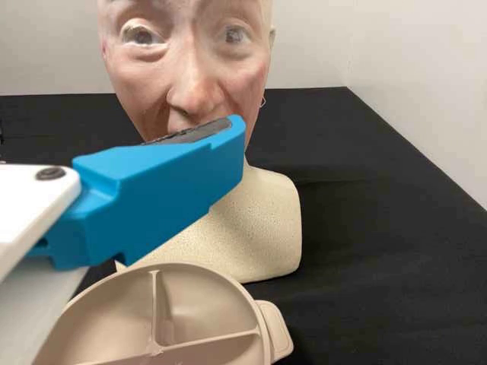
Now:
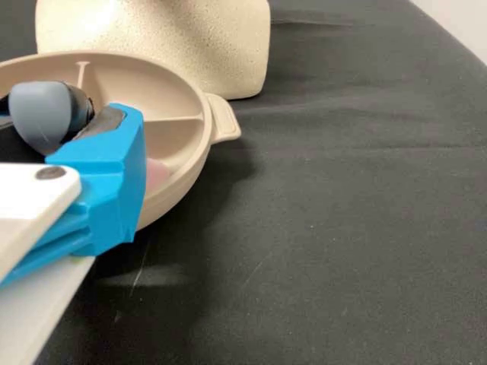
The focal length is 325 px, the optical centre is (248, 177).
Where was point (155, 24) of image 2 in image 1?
[209, 227]
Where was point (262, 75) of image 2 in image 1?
[299, 255]
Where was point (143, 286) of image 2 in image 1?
out of view
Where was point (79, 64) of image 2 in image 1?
[151, 273]
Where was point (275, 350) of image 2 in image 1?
out of view
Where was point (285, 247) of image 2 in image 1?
out of view
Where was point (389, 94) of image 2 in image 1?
[416, 262]
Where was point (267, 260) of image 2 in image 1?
out of view
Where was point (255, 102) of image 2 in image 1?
[295, 280]
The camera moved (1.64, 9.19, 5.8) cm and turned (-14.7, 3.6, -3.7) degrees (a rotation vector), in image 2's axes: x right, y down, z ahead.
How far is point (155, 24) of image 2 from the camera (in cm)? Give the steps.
Match in image 1: (209, 227)
Lens distortion: small
Without the rotation = (209, 227) rotated by (14.7, -3.6, 3.7) degrees = (188, 140)
Disparity in y = 140 − 24 = 116 px
Pixels from centre = 140 − 177 = -37 px
Depth = (focal length × move down − pixels from centre × move ahead) / disparity = (325 × 9.19 − (-37) × 5.8) / 116 = (2986.75 − (-214.6)) / 116 = 3201.35 / 116 = 27.6 cm
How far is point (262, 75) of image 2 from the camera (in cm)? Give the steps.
Match in image 1: (299, 255)
Lens distortion: small
Without the rotation = (299, 255) rotated by (14.7, -3.6, 3.7) degrees = (275, 172)
Disparity in y = 172 − 75 = 97 px
Pixels from centre = 172 − 177 = -5 px
Depth = (focal length × move down − pixels from centre × move ahead) / disparity = (325 × 9.19 − (-5) × 5.8) / 97 = (2986.75 − (-29)) / 97 = 3015.75 / 97 = 31.1 cm
